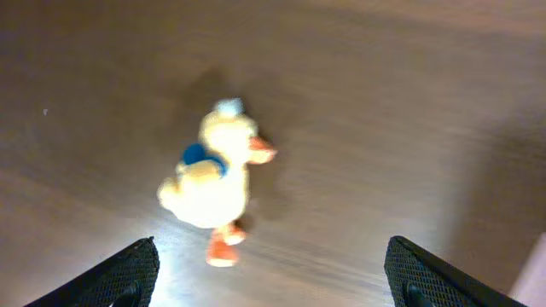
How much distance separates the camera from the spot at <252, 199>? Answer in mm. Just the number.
301
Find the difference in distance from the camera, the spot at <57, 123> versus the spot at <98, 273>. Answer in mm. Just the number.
285
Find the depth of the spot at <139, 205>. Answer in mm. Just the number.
342
